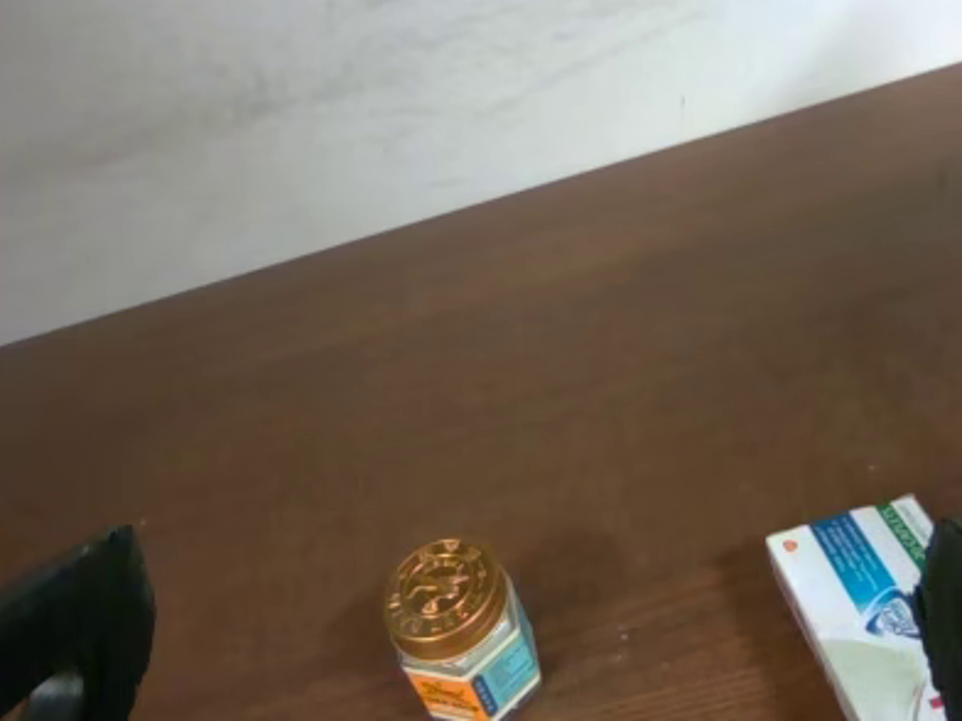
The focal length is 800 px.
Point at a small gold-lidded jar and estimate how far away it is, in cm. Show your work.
Position in the image: (460, 631)
Endpoints: (402, 658), (521, 607)
Span in the image = √((521 − 402)² + (658 − 607)²) = 129 px
True span ≈ 3.9 cm
Distance from the camera = focal length × true span / span in the image = 800 × 3.9 / 129 = 24.2 cm
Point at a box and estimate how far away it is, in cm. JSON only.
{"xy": [847, 560], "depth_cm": 24.5}
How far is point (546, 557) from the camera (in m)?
0.312
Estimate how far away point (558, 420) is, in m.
0.381
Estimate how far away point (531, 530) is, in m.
0.326
